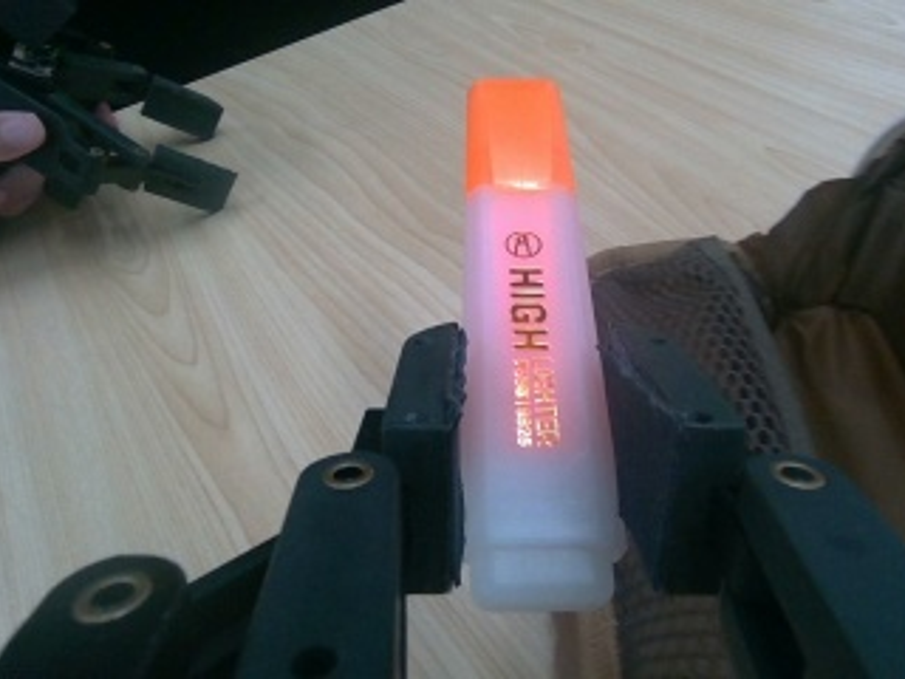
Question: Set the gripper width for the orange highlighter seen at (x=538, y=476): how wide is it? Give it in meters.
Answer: roughly 0.019 m

